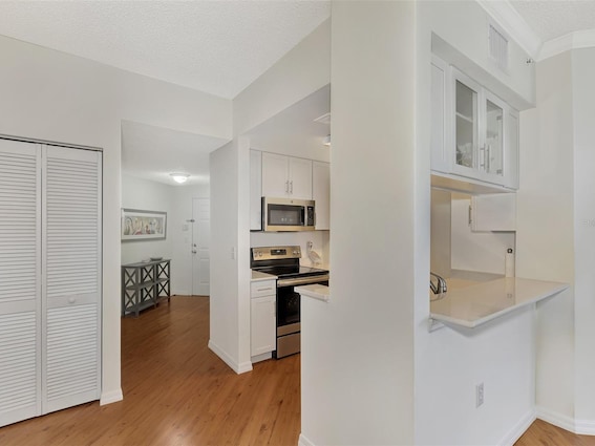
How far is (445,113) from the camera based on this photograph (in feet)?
5.23

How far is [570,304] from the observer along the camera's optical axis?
2.22 meters

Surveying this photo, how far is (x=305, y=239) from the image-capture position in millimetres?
4298

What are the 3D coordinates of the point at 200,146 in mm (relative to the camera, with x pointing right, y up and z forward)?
(-1063, 838, 3299)

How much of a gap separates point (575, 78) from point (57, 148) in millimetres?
3796

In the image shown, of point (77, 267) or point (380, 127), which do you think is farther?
point (77, 267)

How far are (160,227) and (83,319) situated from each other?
4.00m

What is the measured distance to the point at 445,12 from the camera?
1.49m

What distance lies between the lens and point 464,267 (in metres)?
2.81

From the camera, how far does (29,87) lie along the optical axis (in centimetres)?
216

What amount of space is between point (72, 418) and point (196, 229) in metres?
4.43

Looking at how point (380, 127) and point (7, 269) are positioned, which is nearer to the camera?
point (380, 127)

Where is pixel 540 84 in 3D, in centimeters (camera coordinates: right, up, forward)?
(178, 102, 233)

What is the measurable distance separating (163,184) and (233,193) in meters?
3.86

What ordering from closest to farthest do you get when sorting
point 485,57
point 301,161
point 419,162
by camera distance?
point 419,162
point 485,57
point 301,161

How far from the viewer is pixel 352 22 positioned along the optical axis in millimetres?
1625

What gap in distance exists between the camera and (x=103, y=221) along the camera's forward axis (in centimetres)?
245

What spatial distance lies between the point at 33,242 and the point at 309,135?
260cm

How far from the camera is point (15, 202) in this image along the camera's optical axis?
2.13 metres

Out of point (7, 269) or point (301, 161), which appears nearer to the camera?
point (7, 269)

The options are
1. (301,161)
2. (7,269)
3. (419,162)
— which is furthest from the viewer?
(301,161)

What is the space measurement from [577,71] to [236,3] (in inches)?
92.0

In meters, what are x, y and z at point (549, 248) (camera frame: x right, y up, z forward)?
(1.81, -0.18, 2.29)
